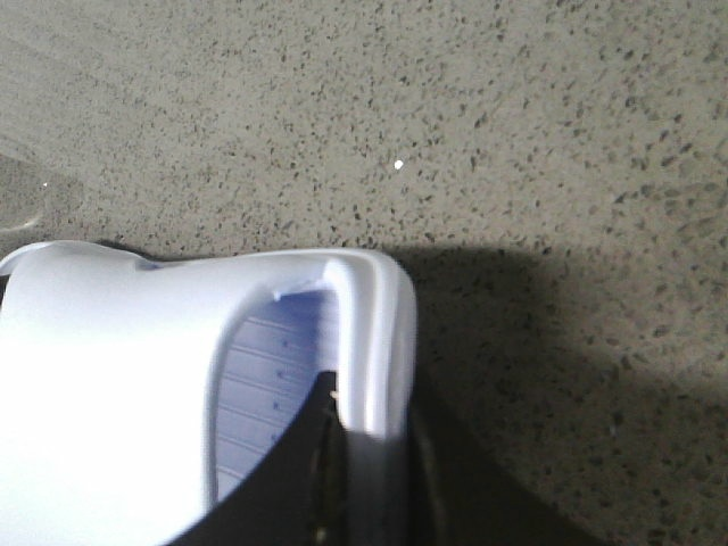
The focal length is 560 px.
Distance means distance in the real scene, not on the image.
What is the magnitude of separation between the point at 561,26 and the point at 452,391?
111 millimetres

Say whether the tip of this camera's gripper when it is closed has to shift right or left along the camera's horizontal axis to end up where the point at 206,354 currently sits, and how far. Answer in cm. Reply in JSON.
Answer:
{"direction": "left", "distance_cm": 4.6}

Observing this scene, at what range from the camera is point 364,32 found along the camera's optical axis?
21.8 centimetres

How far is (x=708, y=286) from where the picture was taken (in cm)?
12.8

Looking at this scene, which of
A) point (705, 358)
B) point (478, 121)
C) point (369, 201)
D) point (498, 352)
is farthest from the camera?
point (369, 201)

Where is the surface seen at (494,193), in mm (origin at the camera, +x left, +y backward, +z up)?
(-40, -167, 20)

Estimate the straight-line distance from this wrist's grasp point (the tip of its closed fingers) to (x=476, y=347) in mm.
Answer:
53

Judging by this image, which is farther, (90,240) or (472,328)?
(90,240)

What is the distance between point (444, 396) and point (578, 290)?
1.89 inches

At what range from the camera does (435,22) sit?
197mm

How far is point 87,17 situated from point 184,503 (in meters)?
0.370

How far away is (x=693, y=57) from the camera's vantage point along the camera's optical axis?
141 mm

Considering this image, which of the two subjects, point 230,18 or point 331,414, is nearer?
point 331,414

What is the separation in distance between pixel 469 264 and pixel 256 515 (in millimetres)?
113

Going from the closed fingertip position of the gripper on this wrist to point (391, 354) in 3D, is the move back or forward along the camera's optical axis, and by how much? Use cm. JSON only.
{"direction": "back", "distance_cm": 1.8}

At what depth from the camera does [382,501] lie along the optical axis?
9.1cm

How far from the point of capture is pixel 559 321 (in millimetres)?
147

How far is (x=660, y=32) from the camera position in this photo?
14.8cm

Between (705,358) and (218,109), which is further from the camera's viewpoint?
(218,109)

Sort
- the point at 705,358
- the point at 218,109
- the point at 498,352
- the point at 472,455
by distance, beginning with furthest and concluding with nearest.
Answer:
the point at 218,109
the point at 498,352
the point at 705,358
the point at 472,455

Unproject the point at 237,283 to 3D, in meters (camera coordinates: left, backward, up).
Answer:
(0.036, -0.162, -0.007)

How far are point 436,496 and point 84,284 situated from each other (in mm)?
193

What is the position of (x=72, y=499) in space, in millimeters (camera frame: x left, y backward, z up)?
(98, -191, -81)

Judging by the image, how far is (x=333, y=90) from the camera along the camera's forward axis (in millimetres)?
222

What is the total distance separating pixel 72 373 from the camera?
7.69 inches

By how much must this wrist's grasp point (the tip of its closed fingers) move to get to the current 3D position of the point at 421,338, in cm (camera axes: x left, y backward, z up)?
(-1.6, -5.5, 0.8)

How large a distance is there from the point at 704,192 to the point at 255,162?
0.170m
